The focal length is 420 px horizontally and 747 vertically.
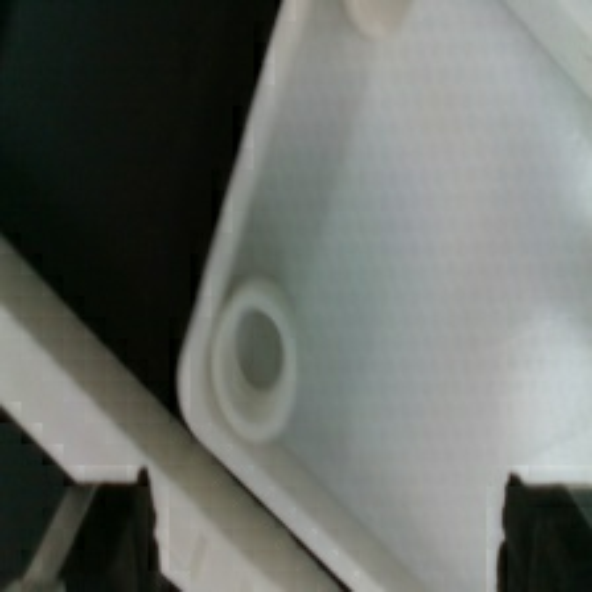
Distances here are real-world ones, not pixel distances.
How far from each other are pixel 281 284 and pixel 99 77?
0.311 feet

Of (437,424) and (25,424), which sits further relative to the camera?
(437,424)

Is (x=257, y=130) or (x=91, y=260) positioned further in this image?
(x=91, y=260)

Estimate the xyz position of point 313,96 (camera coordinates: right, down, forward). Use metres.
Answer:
(0.006, -0.047, 0.181)

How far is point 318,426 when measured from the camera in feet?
0.630

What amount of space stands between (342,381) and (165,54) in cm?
11.3

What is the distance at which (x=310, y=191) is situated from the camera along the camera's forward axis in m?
0.184

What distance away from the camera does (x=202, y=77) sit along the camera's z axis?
0.600 ft

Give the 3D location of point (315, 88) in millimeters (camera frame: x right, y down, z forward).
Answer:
(7, -49, 180)

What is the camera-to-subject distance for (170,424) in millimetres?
191

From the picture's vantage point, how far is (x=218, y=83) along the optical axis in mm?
183

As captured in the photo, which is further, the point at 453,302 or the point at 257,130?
the point at 453,302

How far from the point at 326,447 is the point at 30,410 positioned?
123mm

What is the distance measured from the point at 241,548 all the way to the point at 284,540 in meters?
0.028

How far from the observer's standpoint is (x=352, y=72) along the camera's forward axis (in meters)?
0.179

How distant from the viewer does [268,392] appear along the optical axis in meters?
0.184

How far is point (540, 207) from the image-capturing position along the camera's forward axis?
181mm

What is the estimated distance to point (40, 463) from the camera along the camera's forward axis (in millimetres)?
199

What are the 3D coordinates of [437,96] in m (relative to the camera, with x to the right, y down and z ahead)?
(0.059, -0.047, 0.179)

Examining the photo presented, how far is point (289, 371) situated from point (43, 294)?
113 mm

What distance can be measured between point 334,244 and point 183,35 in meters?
0.083
